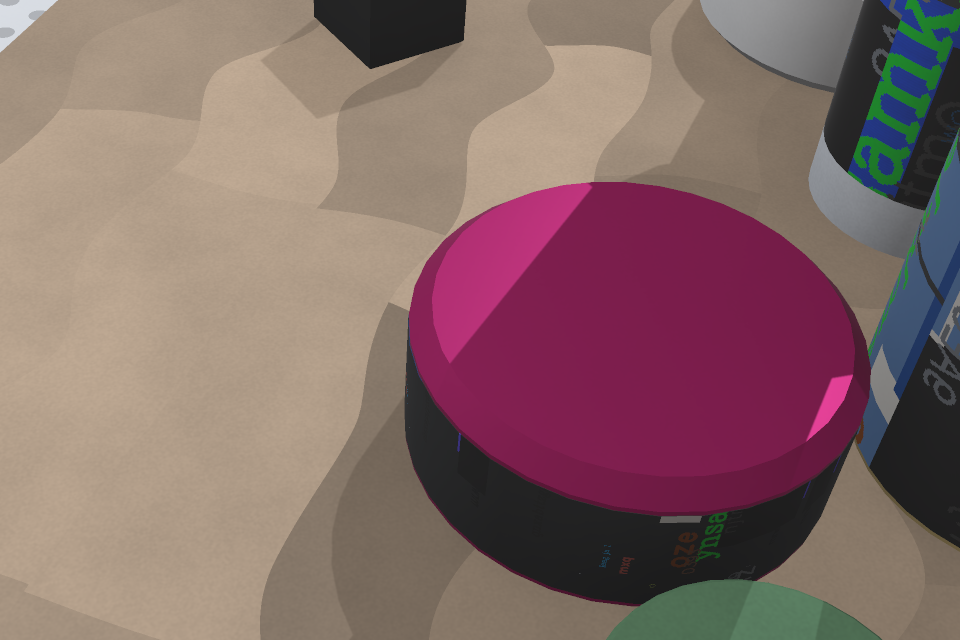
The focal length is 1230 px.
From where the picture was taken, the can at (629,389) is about 0.21 m away.
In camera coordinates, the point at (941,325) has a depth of 0.21 m.
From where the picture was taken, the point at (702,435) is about 0.20 m away.
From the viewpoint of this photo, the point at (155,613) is 0.21 m away.
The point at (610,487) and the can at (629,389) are 0.02 m apart.
